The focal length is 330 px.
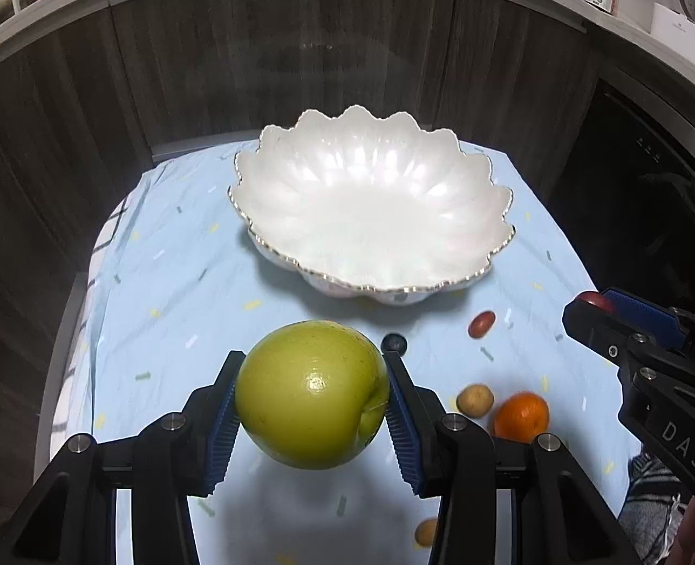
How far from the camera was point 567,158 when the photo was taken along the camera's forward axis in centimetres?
68.3

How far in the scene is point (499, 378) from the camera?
0.848 ft

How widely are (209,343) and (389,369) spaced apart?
20.0cm

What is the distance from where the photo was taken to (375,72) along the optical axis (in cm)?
51.6

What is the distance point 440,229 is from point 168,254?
0.29m

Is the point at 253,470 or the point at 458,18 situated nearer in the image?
the point at 253,470

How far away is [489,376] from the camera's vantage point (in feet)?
0.85

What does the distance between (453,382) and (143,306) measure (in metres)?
0.28

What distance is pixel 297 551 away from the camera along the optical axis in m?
0.17

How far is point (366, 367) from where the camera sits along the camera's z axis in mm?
89

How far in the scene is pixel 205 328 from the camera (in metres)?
0.26

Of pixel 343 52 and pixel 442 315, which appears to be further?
pixel 343 52

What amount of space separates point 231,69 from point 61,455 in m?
0.59

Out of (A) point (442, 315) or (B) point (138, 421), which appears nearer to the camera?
(B) point (138, 421)

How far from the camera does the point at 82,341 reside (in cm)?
23.4

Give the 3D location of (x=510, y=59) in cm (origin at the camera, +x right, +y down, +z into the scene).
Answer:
(34.9, -44.7, 50.4)

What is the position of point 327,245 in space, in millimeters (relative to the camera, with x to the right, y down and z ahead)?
(-19, -37, 329)
